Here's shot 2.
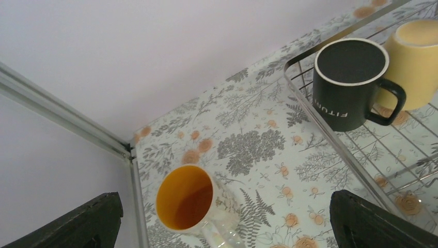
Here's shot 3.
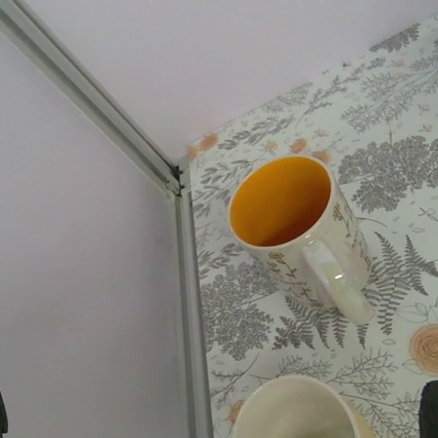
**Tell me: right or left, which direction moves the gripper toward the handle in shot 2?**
Right.

